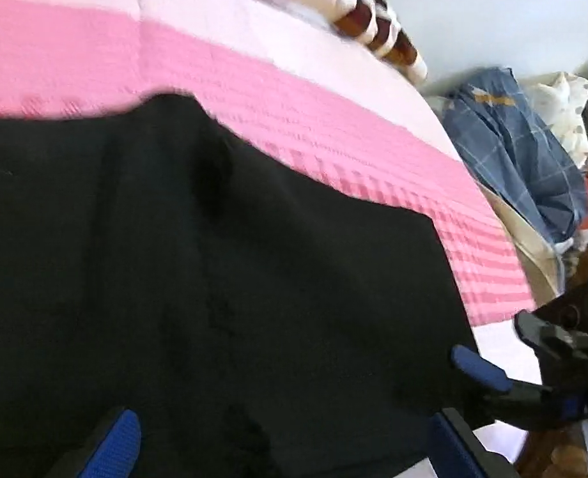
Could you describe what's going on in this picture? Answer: A black piece of cloth is spread over a pink and white striped sheet, with blue-tipped gripper fingers reaching in at the lower edges. A blue checked cloth and some other fabric are bunched up toward the upper right. Something dark red and white is partly visible at the top.
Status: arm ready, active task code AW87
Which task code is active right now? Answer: The active task code is AW87.
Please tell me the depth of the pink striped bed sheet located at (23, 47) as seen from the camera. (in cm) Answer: 20.0 cm
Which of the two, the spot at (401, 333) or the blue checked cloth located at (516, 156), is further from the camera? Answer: The blue checked cloth located at (516, 156)
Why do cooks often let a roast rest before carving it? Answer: Resting helps the meat hold on to its juices when it is cut.
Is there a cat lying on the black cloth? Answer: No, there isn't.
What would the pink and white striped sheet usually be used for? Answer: It is normally used to cover a mattress or bed.
